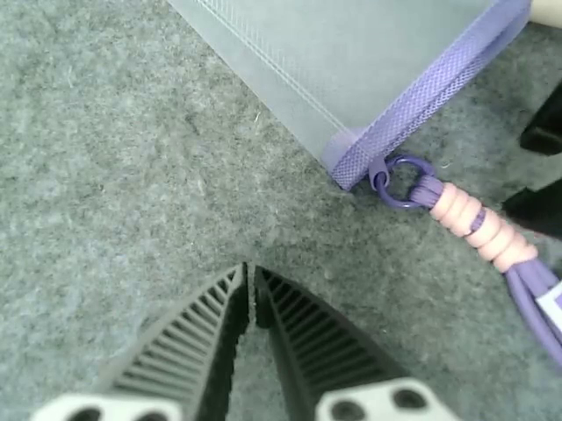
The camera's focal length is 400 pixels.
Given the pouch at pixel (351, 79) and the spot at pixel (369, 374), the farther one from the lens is the pouch at pixel (351, 79).
